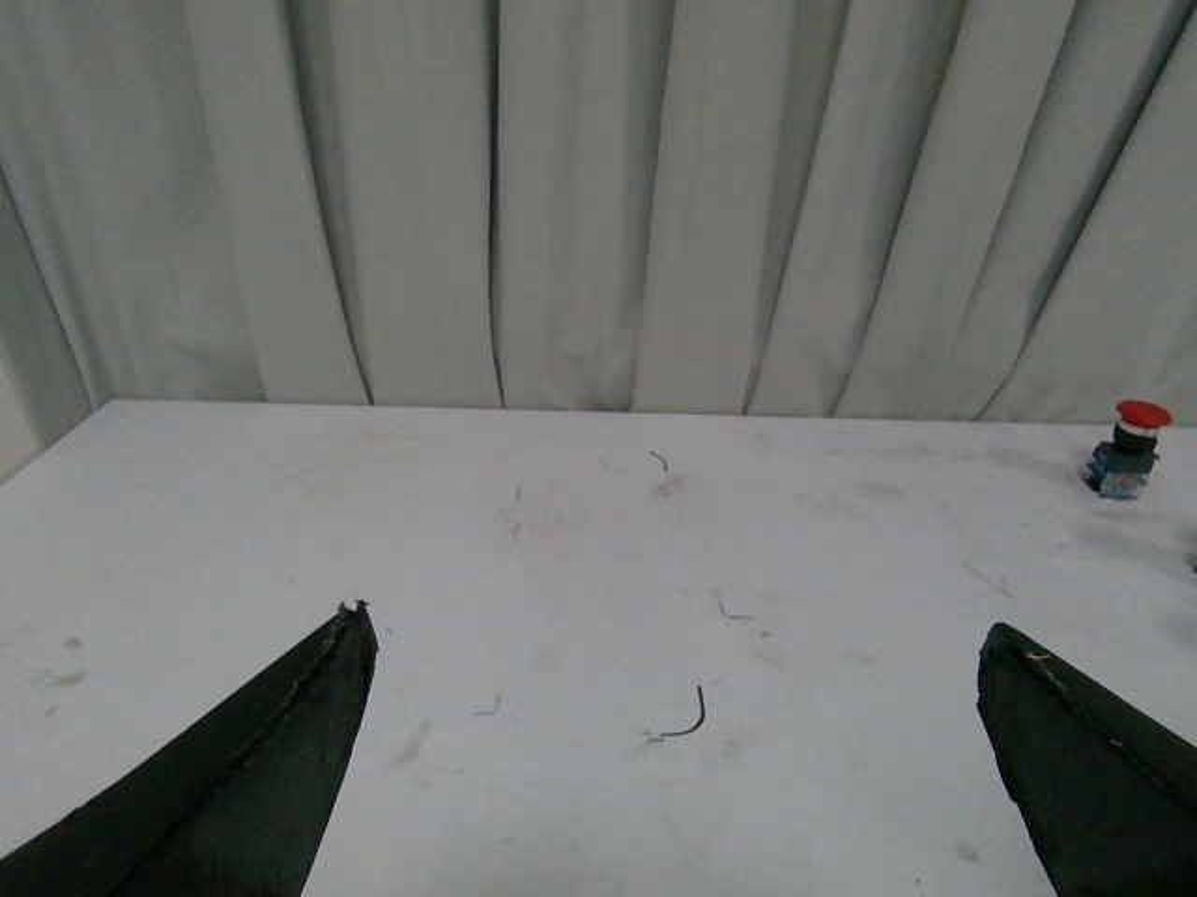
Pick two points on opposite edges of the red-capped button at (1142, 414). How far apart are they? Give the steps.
Real span ≈ 3.7 cm
Opposite edges: (1121, 414), (1171, 414)
Span in the image = 1171 - 1121 = 50 px
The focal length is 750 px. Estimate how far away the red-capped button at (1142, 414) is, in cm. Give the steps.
Depth = focal length × real span / span in the image = 750 × 3.7 / 50 = 55.5 cm
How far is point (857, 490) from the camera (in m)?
0.609
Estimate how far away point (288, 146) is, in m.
0.545
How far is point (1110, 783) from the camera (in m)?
0.077
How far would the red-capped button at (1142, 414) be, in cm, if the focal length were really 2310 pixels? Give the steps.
Depth = focal length × real span / span in the image = 2310 × 3.7 / 50 = 170.9 cm
